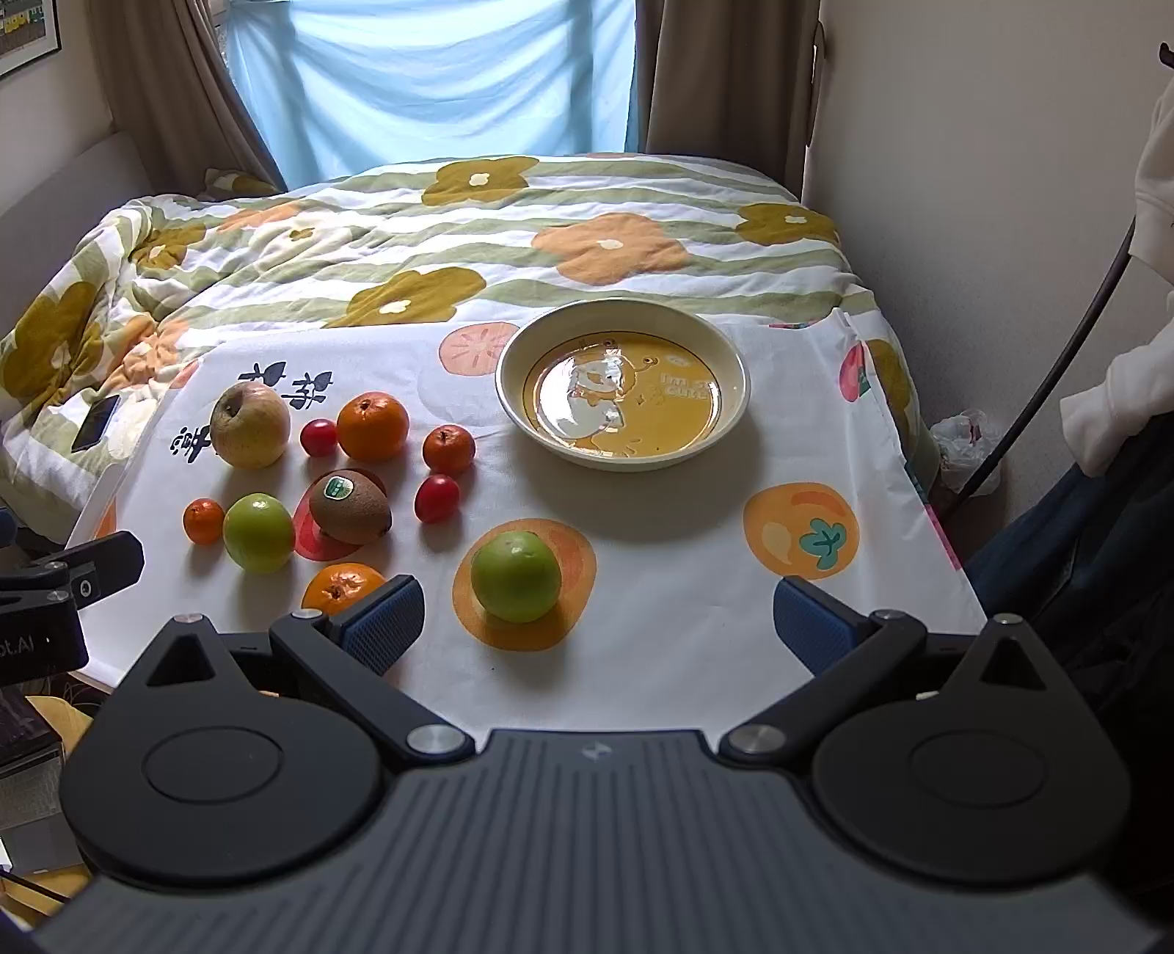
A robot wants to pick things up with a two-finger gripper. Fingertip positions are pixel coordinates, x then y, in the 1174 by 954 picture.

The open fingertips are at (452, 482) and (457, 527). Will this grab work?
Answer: Yes

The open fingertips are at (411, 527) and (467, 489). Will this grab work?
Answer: Yes

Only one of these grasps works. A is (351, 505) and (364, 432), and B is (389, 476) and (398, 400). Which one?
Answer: B

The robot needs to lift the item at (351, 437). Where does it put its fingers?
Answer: [[335, 473], [412, 404]]

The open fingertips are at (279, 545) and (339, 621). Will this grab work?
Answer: No

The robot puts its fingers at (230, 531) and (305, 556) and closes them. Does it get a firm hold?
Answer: Yes

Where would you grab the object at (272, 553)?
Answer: [[228, 576], [302, 508]]

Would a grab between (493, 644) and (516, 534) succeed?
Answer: Yes

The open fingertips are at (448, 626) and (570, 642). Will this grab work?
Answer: No

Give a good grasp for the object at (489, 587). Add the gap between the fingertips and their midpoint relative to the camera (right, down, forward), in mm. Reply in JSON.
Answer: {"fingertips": [[460, 602], [577, 574]], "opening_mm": 74, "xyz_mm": [-46, 83, 325]}

